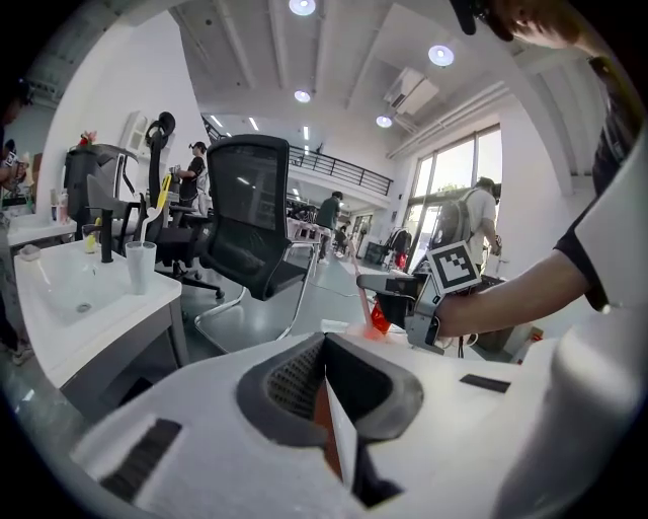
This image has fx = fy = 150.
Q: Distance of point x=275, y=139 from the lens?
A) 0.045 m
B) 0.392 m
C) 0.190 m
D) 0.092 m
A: B
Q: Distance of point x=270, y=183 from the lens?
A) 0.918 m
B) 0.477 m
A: B
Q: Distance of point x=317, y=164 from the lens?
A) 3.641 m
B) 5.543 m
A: B
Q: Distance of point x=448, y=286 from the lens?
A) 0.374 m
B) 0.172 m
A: B
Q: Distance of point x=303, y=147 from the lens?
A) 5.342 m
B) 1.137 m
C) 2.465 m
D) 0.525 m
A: A
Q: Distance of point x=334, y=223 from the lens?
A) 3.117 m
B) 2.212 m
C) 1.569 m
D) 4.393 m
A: A
